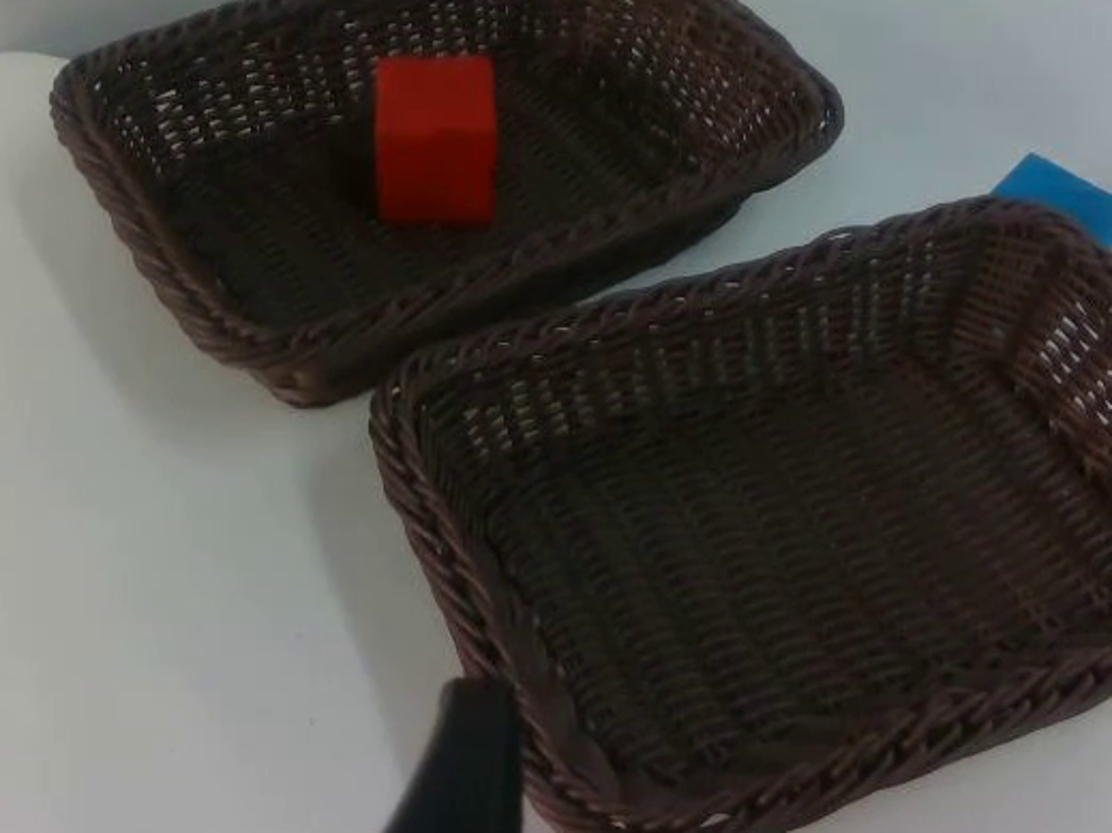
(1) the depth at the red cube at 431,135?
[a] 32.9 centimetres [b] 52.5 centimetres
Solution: [b]
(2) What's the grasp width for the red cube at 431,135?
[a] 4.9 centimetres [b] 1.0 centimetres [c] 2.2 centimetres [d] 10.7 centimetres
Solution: [a]
